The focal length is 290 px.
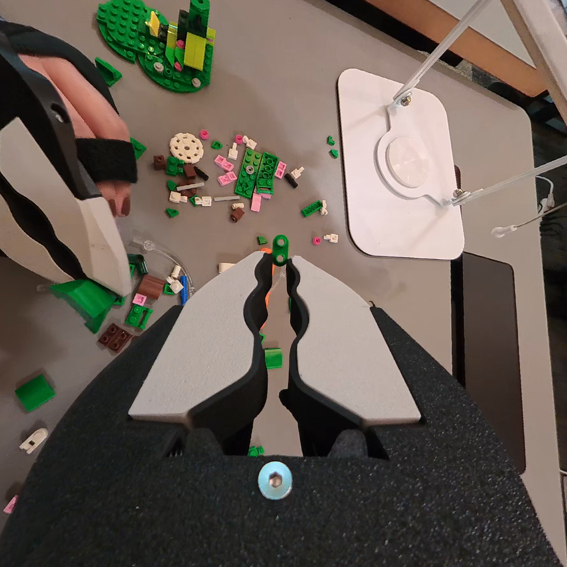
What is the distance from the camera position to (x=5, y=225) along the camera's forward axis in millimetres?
143

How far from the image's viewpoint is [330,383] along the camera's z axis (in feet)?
0.23

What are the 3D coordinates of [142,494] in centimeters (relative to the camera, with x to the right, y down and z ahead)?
(-2.3, 3.4, 4.7)

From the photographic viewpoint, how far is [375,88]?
13.73 inches

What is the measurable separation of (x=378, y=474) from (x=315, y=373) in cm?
2.6

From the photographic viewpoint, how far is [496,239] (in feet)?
1.30

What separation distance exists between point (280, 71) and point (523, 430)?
1.649 ft

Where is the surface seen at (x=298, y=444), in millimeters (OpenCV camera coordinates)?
(12, 140, 256)

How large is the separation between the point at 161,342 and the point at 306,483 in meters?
0.05

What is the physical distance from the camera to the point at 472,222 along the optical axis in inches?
15.12

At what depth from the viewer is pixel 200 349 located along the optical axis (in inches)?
3.07

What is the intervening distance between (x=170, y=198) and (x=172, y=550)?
24.2cm

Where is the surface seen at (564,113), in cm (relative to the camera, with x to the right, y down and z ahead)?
(19.6, -11.9, 20.5)

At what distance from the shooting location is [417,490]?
0.05m

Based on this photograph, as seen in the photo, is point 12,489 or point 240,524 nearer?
point 240,524

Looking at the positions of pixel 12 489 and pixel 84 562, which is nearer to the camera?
pixel 84 562

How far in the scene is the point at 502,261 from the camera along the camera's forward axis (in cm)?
39.4

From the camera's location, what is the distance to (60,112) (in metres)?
0.13

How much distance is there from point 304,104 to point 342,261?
6.92 inches
